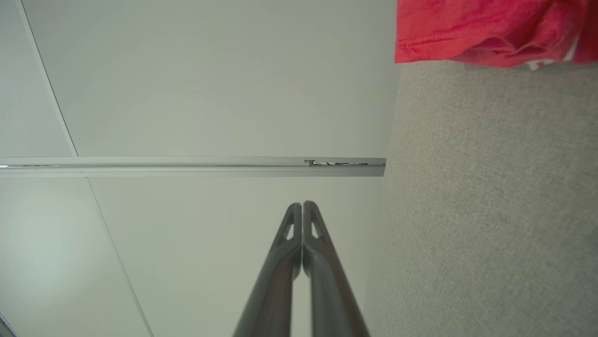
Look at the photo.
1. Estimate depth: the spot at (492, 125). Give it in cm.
16.7 cm
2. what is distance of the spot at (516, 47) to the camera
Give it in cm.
11.4 cm
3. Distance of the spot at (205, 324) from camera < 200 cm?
Yes
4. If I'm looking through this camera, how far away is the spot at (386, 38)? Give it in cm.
59.4 cm
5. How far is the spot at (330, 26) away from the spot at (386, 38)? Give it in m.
0.151 m
